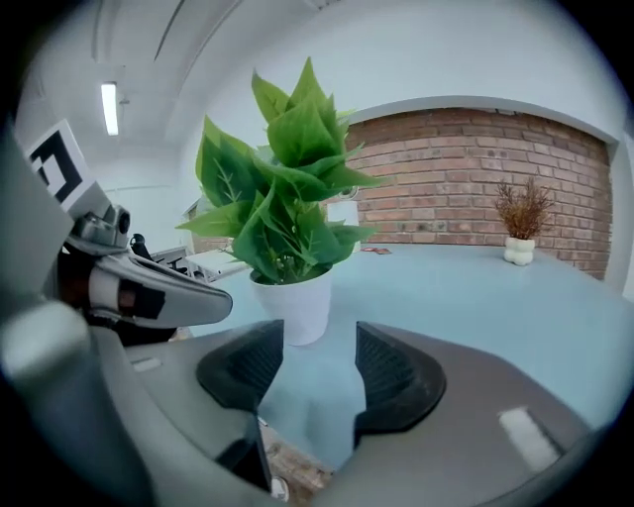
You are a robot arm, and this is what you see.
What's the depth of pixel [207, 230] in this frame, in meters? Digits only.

0.110

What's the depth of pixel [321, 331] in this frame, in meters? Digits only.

0.180

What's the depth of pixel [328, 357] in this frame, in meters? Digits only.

0.148

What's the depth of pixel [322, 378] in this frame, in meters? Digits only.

0.122

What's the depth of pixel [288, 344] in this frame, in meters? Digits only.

0.171

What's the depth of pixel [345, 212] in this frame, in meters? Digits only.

0.576

